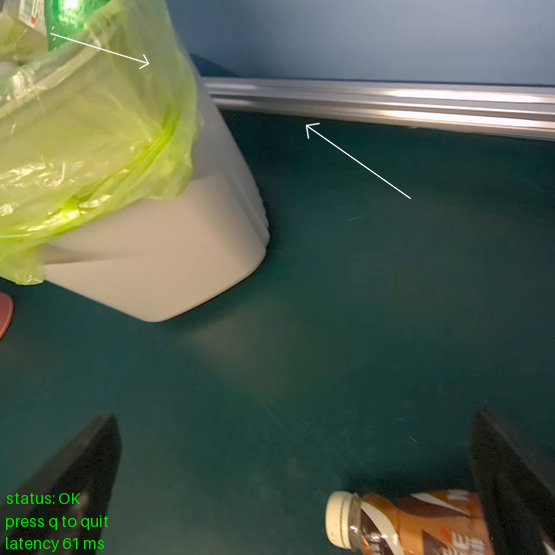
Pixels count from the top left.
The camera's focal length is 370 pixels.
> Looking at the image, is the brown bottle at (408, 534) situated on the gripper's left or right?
right
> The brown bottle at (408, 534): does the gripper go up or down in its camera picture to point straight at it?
down
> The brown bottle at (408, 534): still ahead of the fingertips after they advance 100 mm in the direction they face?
No.
